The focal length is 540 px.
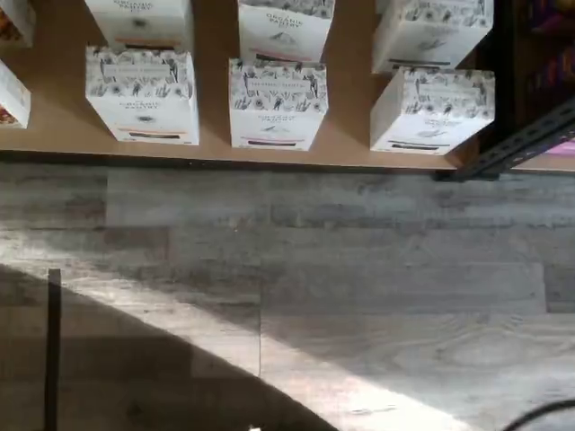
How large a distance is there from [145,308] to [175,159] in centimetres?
23.7

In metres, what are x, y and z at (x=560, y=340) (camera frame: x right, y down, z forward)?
(0.444, 0.193, 0.915)

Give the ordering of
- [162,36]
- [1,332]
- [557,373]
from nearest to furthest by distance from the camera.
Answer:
[162,36]
[1,332]
[557,373]

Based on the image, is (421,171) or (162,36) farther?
(421,171)

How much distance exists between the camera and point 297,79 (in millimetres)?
662

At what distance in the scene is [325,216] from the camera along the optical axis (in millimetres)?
902

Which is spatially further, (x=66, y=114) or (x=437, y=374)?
(x=437, y=374)

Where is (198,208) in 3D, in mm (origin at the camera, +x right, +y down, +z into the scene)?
(-159, -27, 881)

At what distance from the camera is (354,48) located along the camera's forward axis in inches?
34.18

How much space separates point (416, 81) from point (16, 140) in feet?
1.880

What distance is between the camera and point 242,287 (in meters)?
0.869

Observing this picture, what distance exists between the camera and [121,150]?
0.809 metres

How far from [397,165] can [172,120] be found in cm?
35.3

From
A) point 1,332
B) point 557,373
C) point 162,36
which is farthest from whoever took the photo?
point 557,373

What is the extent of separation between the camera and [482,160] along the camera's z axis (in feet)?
2.645

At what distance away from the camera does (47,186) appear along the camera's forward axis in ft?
2.828

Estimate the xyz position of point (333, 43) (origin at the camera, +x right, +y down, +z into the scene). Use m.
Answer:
(0.061, -0.289, 0.866)

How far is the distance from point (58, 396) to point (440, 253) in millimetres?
642

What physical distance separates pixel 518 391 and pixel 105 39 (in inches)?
33.99

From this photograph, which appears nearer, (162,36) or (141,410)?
(162,36)

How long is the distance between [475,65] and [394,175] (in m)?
0.224

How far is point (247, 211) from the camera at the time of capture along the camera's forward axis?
2.918 ft

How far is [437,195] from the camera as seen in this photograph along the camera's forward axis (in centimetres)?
92.9
